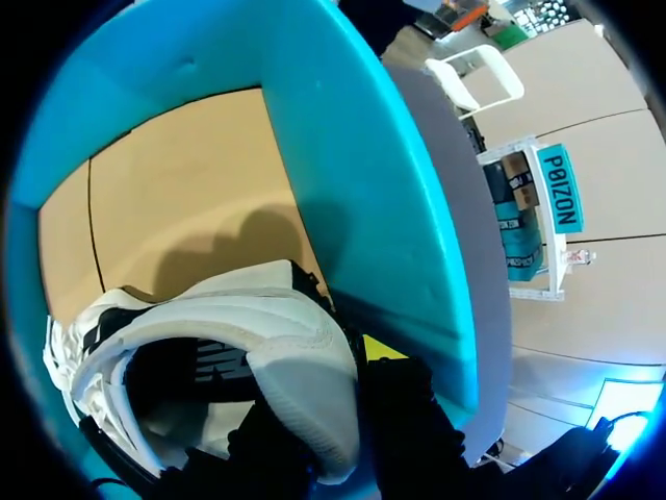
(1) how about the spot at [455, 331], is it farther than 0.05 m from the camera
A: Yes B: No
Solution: A
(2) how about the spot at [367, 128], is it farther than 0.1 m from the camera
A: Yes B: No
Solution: B
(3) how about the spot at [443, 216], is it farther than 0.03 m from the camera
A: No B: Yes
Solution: B
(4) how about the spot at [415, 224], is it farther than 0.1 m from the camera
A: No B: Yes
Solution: A
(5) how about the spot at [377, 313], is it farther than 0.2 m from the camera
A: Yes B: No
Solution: B
